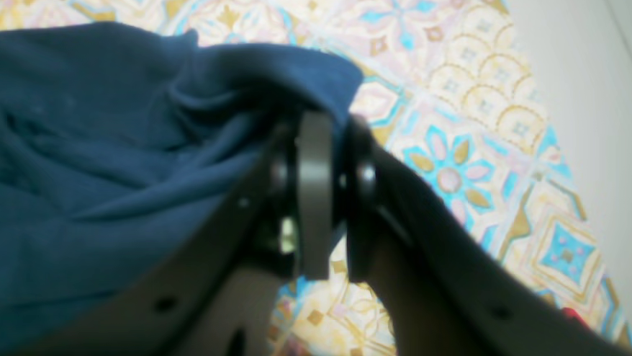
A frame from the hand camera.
Tell me which of the spot at [122, 166] and the spot at [625, 77] sits nearer to the lens.
the spot at [122, 166]
Depth order question: does the spot at [38, 244] come after the spot at [404, 230] going away from the camera? (Y/N)
Y
How far apart are the spot at [416, 82] and the spot at [189, 204] in real space, point to point (centimeters)?
17.3 cm
Compute the depth of the spot at [549, 163] in camera coordinates. Answer in centimeters.
26.5 cm
Which is the more distant of the spot at [189, 204] and the spot at [416, 82]?
the spot at [416, 82]
